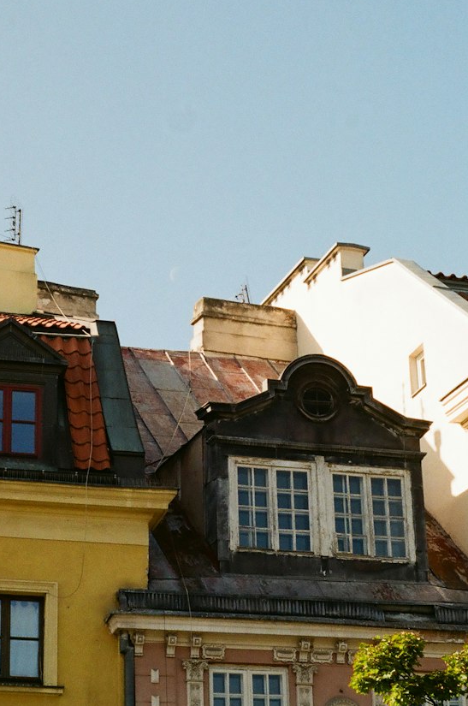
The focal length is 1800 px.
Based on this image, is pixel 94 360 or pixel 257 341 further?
pixel 257 341

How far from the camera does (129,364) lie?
34457mm

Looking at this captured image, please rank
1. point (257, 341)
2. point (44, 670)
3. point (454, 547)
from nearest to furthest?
1. point (44, 670)
2. point (454, 547)
3. point (257, 341)

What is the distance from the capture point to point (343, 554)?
28.0 m

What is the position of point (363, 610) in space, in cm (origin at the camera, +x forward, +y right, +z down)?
(2673, 192, 383)

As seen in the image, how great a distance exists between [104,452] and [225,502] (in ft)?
7.36

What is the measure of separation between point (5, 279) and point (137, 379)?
11.9 ft

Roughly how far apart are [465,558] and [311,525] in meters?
3.11

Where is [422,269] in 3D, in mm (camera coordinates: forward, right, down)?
(32990, 3444, -1519)

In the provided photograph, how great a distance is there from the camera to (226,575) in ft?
88.9

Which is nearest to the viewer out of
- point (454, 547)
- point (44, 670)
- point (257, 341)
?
point (44, 670)

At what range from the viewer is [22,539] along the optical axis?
25710mm

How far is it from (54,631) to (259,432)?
4977 millimetres

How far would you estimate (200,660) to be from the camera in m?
25.7

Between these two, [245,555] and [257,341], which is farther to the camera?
[257,341]

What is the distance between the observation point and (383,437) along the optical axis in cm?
2901

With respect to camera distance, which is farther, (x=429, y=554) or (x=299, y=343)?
(x=299, y=343)

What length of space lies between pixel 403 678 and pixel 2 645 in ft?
20.4

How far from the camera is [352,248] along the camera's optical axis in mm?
36278

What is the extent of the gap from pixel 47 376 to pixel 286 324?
1147 centimetres

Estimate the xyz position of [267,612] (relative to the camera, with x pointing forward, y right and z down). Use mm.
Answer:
(26098, 484, 3767)

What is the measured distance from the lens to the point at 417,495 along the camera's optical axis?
94.5 ft

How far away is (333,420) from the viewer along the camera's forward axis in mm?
28737
